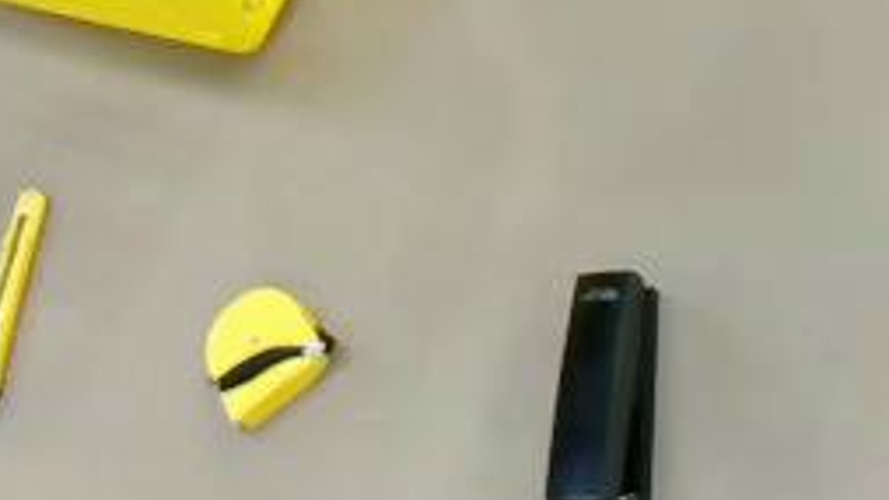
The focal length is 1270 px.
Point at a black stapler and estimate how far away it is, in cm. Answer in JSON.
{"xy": [603, 400], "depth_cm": 52.6}
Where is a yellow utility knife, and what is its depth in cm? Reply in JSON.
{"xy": [1, 305], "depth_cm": 70.2}
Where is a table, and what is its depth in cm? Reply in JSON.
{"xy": [824, 57], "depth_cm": 60.2}
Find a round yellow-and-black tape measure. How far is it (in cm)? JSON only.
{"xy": [267, 354], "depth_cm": 61.3}
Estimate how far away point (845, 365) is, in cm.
54.1
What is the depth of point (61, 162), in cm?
74.4
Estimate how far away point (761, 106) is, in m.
0.602
